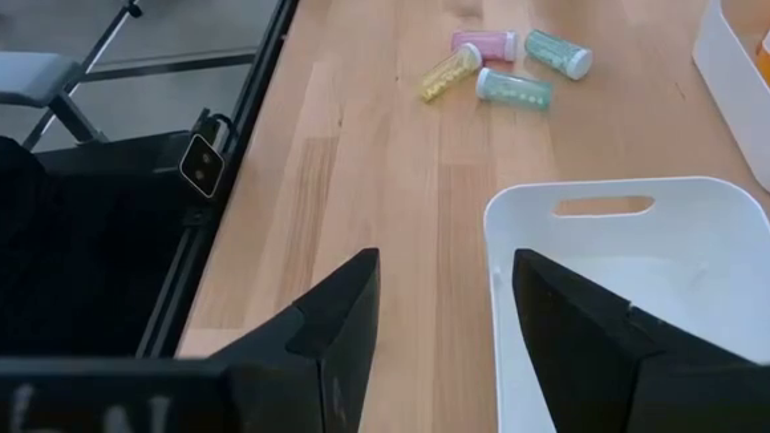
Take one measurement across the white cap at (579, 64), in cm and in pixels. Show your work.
Actual size ≈ 2.7 cm
Opposite edges: (568, 76), (591, 53)
Size in pixels = sqrt((591 - 568)^2 + (76 - 53)^2) = 33 px
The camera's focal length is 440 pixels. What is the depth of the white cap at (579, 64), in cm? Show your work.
Distance = focal length * actual size / size in pixels = 440 * 2.7 / 33 = 36.0 cm
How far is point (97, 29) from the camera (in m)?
2.238
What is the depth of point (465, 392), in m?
0.263
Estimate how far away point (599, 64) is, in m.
0.407
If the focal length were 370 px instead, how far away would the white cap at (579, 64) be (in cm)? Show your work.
Distance = focal length * actual size / size in pixels = 370 * 2.7 / 33 = 30.3 cm
